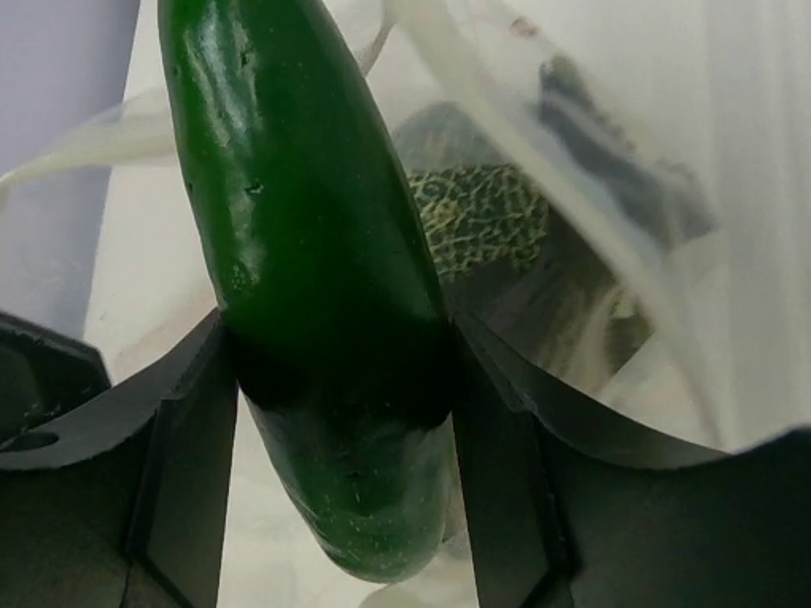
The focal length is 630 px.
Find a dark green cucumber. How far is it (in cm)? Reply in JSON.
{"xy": [299, 206], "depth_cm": 10.5}
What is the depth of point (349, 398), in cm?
12.0
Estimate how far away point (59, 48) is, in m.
0.692
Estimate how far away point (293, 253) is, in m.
0.108
